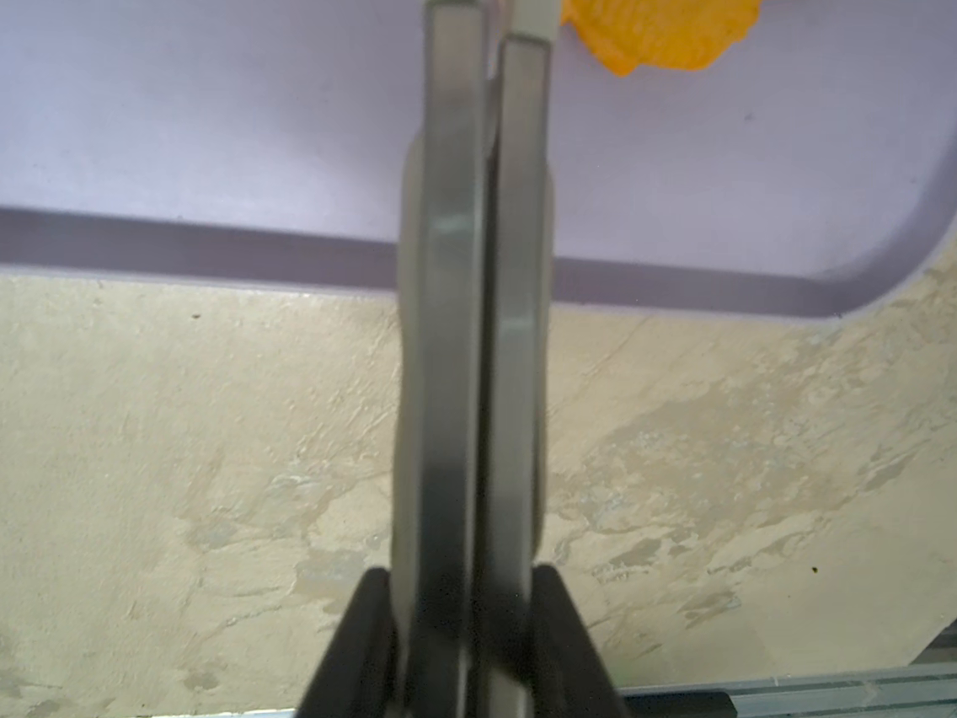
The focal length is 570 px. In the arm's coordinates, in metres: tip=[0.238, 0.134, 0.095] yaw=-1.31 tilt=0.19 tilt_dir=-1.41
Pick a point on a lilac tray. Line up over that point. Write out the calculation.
Lilac tray: pixel (39, 27)
Spot straight below the gripper: (410, 328)
Gap right in the image ≈ -0.074 m
Gap up in the image ≈ 0.079 m
Image right, in the arm's axes = (cos(yaw), sin(yaw)) = (cos(-1.31), sin(-1.31)) = (0.258, -0.966)
Image up, in the arm's axes = (-sin(yaw), cos(yaw)) = (0.966, 0.258)
Move = gap right * image right + gap up * image up = -0.074 * (0.258, -0.966) + 0.079 * (0.966, 0.258) = (0.057, 0.092) m
Goal = tip + move = (0.238, 0.134) + (0.057, 0.092) = (0.295, 0.226) m
Length of the move = sqrt(0.057^2 + 0.092^2) = 0.108 m
Lined up to begin with (within 0.02 m)? 0.108 >= 0.02, so no
